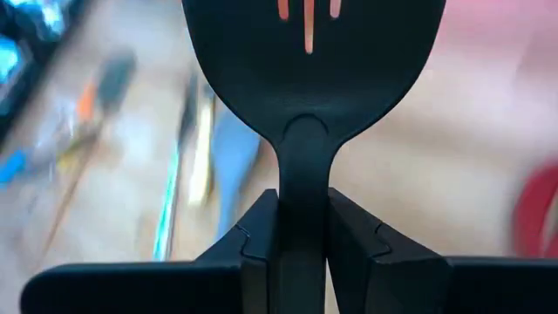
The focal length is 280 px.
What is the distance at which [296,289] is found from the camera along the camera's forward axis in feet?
0.295

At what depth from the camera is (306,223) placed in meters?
0.088

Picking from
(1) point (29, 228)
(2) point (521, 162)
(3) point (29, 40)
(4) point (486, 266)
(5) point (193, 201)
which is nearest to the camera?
(4) point (486, 266)

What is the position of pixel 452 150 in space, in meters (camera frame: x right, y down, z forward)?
(0.131, -0.004, 0.211)

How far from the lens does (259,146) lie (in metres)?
0.285

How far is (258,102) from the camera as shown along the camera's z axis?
8.9cm

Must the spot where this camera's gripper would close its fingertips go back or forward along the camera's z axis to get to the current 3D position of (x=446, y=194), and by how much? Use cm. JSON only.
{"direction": "forward", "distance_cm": 9.4}

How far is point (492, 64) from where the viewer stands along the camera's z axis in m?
0.219

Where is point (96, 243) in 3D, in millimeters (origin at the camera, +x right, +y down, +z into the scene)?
(-218, 106, 338)

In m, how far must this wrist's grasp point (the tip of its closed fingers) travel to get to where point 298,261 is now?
0.025

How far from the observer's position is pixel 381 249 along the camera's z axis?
6.4 cm

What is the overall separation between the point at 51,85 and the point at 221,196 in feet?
1.556

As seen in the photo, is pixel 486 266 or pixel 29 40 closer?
pixel 486 266

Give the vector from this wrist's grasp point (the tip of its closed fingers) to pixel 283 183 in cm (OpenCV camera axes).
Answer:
(-0.9, -1.0, -2.0)

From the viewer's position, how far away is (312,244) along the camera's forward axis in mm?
89

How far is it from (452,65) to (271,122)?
213 mm

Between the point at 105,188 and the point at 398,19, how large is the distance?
1.270ft

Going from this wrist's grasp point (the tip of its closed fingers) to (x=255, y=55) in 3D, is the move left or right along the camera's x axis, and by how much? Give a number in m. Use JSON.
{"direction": "left", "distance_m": 0.018}

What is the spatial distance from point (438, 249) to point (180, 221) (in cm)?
23.5

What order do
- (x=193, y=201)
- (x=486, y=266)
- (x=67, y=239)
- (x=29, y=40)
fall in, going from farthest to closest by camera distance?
1. (x=29, y=40)
2. (x=67, y=239)
3. (x=193, y=201)
4. (x=486, y=266)

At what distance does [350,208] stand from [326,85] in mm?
39

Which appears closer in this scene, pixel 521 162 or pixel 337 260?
pixel 337 260

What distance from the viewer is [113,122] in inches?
15.82

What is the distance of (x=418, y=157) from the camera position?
220 millimetres

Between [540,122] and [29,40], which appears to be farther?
[29,40]

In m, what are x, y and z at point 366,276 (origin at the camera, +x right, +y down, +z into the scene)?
(0.020, 0.028, 0.065)

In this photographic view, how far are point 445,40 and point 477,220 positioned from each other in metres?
0.151
